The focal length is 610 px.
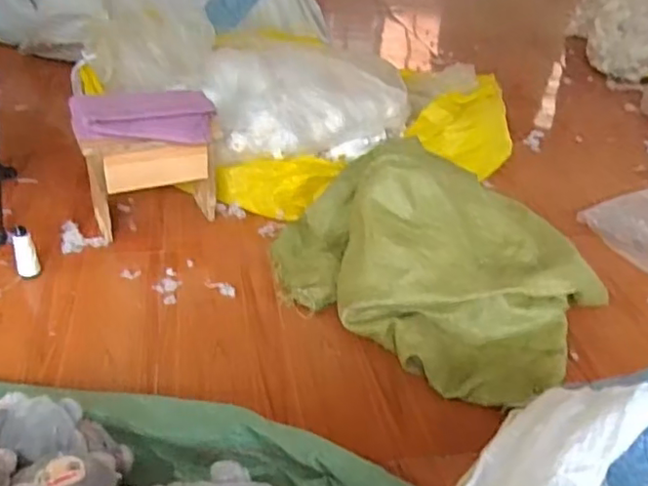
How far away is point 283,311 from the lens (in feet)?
3.95

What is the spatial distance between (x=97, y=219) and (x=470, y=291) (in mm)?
850

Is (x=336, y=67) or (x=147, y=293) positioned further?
(x=336, y=67)

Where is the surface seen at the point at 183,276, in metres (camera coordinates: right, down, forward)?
(-0.292, 0.070, 1.264)

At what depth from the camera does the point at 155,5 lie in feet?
6.03

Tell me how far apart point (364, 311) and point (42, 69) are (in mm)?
1642

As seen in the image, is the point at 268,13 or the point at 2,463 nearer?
the point at 2,463

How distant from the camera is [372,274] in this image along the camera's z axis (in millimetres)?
1158

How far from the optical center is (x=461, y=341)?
3.793ft

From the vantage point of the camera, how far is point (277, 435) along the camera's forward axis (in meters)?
0.86

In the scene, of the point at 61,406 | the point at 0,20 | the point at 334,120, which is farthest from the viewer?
the point at 0,20

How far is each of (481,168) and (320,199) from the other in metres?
0.56

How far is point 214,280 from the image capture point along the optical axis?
126.5 centimetres

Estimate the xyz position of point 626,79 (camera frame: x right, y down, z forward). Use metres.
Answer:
(1.231, -0.667, 2.479)

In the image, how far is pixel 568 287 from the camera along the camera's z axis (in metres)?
1.17

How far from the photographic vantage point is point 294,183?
4.782 feet

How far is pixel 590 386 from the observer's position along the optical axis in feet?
2.62

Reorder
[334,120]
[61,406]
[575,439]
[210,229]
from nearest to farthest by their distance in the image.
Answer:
1. [575,439]
2. [61,406]
3. [210,229]
4. [334,120]

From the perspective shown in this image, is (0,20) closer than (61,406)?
No

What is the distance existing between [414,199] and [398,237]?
9.2 cm

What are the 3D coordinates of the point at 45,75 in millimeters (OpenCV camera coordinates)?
(-966, -581, 2099)

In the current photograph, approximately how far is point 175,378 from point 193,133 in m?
0.52

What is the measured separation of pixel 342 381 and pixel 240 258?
0.41 m
